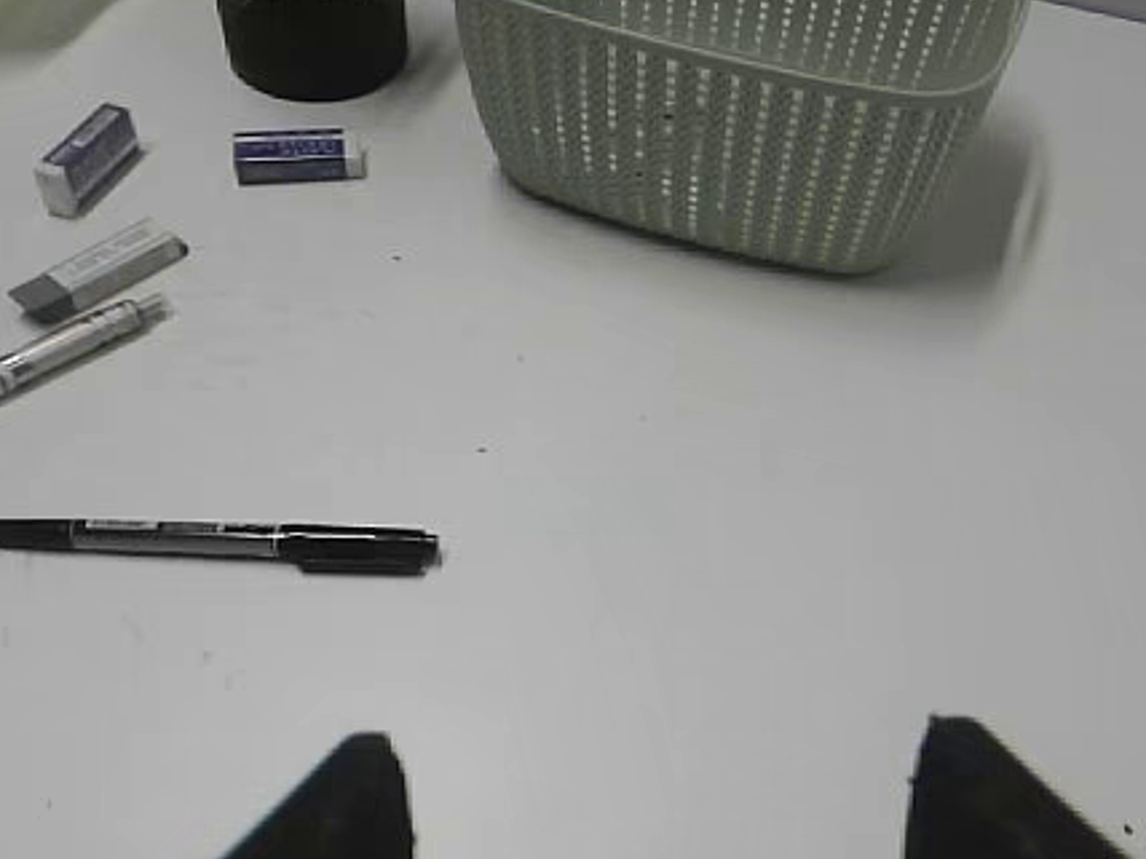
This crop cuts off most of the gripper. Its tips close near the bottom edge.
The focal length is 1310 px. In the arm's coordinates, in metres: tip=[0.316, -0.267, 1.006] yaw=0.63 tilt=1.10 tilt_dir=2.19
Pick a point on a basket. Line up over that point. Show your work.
Basket: pixel (732, 100)
Going straight down, the gripper lands: below the image
Gap right in the image ≈ 0.031 m
Gap up in the image ≈ 0.348 m
Image right, in the arm's axes = (cos(yaw), sin(yaw)) = (cos(0.63), sin(0.63)) = (0.808, 0.589)
Image up, in the arm's axes = (-sin(yaw), cos(yaw)) = (-0.589, 0.808)
Move = gap right × image right + gap up × image up = 0.031 × (0.808, 0.589) + 0.348 × (-0.589, 0.808) = (-0.180, 0.299) m
Goal = tip + move = (0.316, -0.267) + (-0.180, 0.299) = (0.136, 0.032) m
Distance to move = √((-0.180)² + 0.299²) = 0.349 m
Lined up before moving (within 0.02 m)? 0.349 ≥ 0.02, so no
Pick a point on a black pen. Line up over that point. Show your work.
Black pen: pixel (212, 536)
Going straight down, the gripper lands: below the image
Gap right in the image ≈ -0.131 m
Gap up in the image ≈ 0.207 m
Image right, in the arm's axes = (cos(yaw), sin(yaw)) = (cos(0.63), sin(0.63)) = (0.808, 0.589)
Image up, in the arm's axes = (-sin(yaw), cos(yaw)) = (-0.589, 0.808)
Move = gap right × image right + gap up × image up = -0.131 × (0.808, 0.589) + 0.207 × (-0.589, 0.808) = (-0.228, 0.090) m
Goal = tip + move = (0.316, -0.267) + (-0.228, 0.090) = (0.088, -0.177) m
Distance to move = √((-0.228)² + 0.090²) = 0.245 m
Lined up before moving (within 0.02 m)? 0.245 ≥ 0.02, so no
